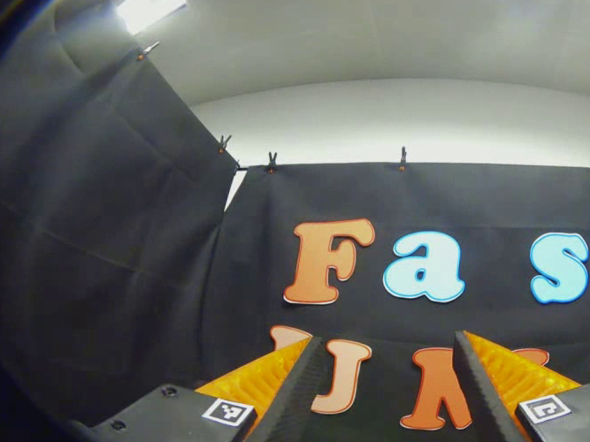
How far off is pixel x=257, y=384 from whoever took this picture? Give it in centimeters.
9.2 centimeters
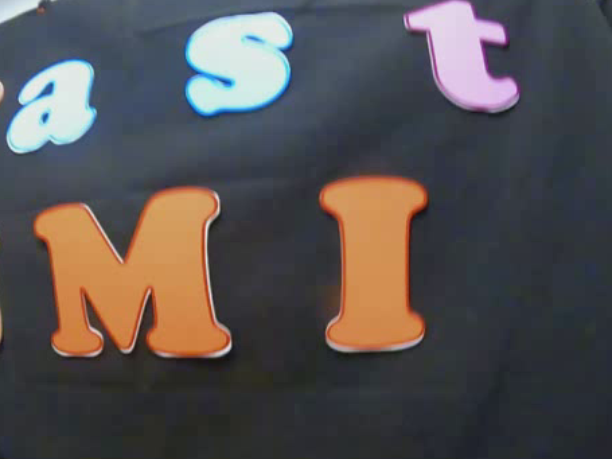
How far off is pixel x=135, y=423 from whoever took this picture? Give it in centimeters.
61.4 centimeters
